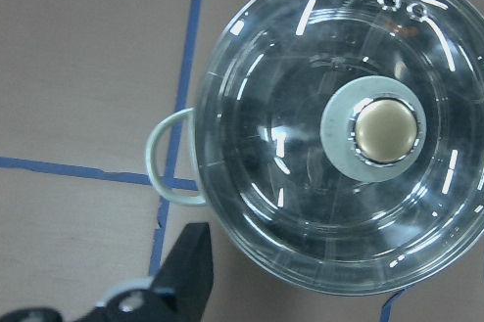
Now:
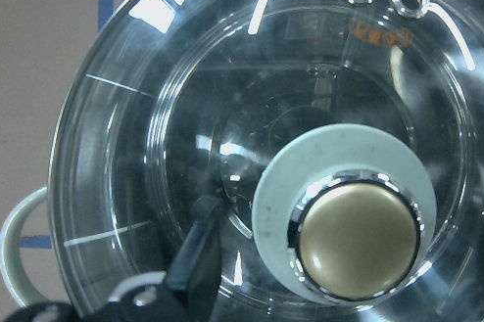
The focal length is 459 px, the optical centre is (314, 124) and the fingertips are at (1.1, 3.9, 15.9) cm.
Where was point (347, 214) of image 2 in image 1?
[382, 114]
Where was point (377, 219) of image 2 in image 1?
[398, 117]
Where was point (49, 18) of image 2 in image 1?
[154, 14]
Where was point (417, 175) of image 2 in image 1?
[417, 105]
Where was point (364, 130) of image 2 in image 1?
[388, 80]
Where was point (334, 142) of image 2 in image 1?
[372, 84]
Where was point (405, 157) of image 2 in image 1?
[411, 93]
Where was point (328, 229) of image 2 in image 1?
[371, 122]
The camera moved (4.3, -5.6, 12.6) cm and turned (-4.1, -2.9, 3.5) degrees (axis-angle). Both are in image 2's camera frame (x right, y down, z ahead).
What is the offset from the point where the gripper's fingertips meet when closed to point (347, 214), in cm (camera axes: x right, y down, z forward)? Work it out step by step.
In image 1: (382, 114)
Lens distortion: small
Corrected for the turn = (382, 114) rotated by (4.1, 2.9, -3.5) degrees = (405, 76)
Parallax in y = 76 − 214 = -138 px
Pixels from centre = 76 − 124 = -48 px
Depth = (focal length × move down − pixels from centre × move ahead) ÷ parallax = (459 × (-5.6) − (-48) × 12.6) ÷ (-138) = (-2570.4 − (-604.8)) ÷ (-138) = -1965.6 ÷ (-138) = 14.2 cm
Right of the camera = (x − centre x) × depth ÷ focal length = (347 − 314) × 14.2 ÷ 459 = 1.0 cm
Down from the camera = (y − centre y) × depth ÷ focal length = (214 − 124) × 14.2 ÷ 459 = 2.8 cm
From the fingertips = (right, down, depth) − fingertips = (1.0, 2.8, 14.2) − (1.1, 3.9, 15.9) = (-0.1, -1.1, -1.7) cm
Between the fingers? maybe
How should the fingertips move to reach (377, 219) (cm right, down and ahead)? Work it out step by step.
In image 1: (398, 117)
Lens distortion: small
Corrected for the turn = (398, 117) rotated by (4.1, 2.9, -3.5) degrees = (421, 78)
Parallax in y = 78 − 219 = -141 px
Pixels from centre = 78 − 124 = -46 px
Depth = (focal length × move down − pixels from centre × move ahead) ÷ parallax = (459 × (-5.6) − (-46) × 12.6) ÷ (-141) = (-2570.4 − (-579.6)) ÷ (-141) = -1990.8 ÷ (-141) = 14.1 cm
Right of the camera = (x − centre x) × depth ÷ focal length = (377 − 314) × 14.1 ÷ 459 = 1.9 cm
Down from the camera = (y − centre y) × depth ÷ focal length = (219 − 124) × 14.1 ÷ 459 = 2.9 cm
From the fingertips = (right, down, depth) − fingertips = (1.9, 2.9, 14.1) − (1.1, 3.9, 15.9) = (0.8, -1.0, -1.8) cm
Between the fingers? maybe
